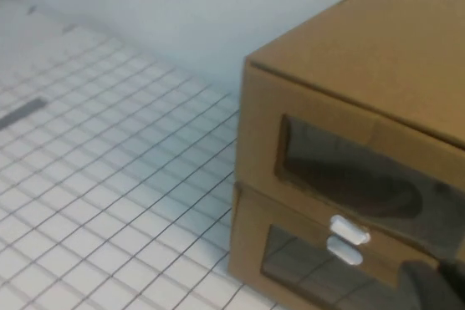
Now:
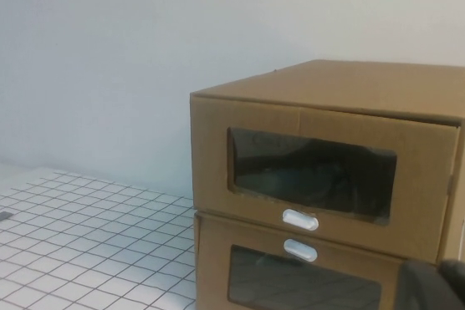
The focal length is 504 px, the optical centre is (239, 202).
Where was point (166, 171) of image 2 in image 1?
[210, 64]
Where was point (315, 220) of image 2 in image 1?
[367, 235]
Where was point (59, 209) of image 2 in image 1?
[96, 99]
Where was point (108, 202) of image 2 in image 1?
[147, 94]
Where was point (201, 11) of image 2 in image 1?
out of view
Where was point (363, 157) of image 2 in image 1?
[440, 192]
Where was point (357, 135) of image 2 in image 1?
[438, 169]
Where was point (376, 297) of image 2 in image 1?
out of view
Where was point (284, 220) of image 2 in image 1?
[332, 226]
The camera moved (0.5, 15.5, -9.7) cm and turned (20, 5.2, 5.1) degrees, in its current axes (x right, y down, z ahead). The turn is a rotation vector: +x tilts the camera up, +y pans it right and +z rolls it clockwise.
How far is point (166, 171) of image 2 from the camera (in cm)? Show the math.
In image 1: (210, 64)
Lens distortion: small
Without the rotation = (210, 64) rotated by (-20, -5.2, -5.1) degrees = (161, 248)
Parallax in y = 248 − 171 = 77 px
Pixels from centre = 248 − 202 = 46 px
Depth = (focal length × move down − pixels from centre × move ahead) / parallax = (504 × 15.5 − 46 × (-9.7)) / 77 = (7812 − (-446.2)) / 77 = 8258.2 / 77 = 107.2 cm
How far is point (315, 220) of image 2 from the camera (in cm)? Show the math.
In image 1: (367, 235)
Lens distortion: small
Without the rotation = (367, 235) rotated by (-20, -5.2, -5.1) degrees = (338, 410)
Parallax in y = 410 − 220 = 190 px
Pixels from centre = 410 − 202 = 208 px
Depth = (focal length × move down − pixels from centre × move ahead) / parallax = (504 × 15.5 − 208 × (-9.7)) / 190 = (7812 − (-2017.6)) / 190 = 9829.6 / 190 = 51.7 cm
